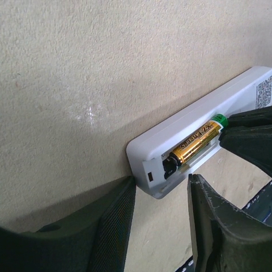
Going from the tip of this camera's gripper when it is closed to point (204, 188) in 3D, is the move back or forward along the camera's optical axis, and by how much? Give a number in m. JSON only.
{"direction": "back", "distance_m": 0.035}

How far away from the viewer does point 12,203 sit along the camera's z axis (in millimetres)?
113

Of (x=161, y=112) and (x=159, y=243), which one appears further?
(x=159, y=243)

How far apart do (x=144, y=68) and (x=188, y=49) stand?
3.7 centimetres

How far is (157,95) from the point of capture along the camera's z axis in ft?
0.48

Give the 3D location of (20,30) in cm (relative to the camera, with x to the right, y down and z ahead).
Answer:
(-4.1, -3.8, 9.6)

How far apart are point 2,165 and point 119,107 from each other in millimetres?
58

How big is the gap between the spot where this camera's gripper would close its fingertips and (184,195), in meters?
0.06

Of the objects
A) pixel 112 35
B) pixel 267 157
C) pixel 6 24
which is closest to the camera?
pixel 6 24

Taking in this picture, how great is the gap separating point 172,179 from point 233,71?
0.348 feet

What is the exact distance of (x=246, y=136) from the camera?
13.5cm

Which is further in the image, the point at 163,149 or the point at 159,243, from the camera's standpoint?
the point at 159,243

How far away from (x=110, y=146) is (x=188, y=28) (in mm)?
85

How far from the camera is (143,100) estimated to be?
0.459 feet

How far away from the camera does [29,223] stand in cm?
12.1

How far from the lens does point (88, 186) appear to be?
135mm

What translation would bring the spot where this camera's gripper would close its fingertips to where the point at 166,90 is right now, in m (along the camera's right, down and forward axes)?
(0.002, -0.053, 0.002)

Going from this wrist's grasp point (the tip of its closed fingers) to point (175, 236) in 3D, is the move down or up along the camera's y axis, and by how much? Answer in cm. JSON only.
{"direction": "down", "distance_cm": 6.2}

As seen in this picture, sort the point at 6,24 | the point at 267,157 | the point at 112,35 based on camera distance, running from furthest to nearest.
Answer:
the point at 267,157, the point at 112,35, the point at 6,24

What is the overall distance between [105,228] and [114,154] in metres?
0.06

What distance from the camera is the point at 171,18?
13.4 cm

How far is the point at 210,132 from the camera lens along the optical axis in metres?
0.15

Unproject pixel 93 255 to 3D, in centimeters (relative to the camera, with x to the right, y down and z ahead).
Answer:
(-1.1, 3.3, 6.9)

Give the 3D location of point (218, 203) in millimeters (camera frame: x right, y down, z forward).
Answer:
(33, 27, 93)

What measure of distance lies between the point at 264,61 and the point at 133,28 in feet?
0.52

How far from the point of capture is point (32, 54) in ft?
0.33
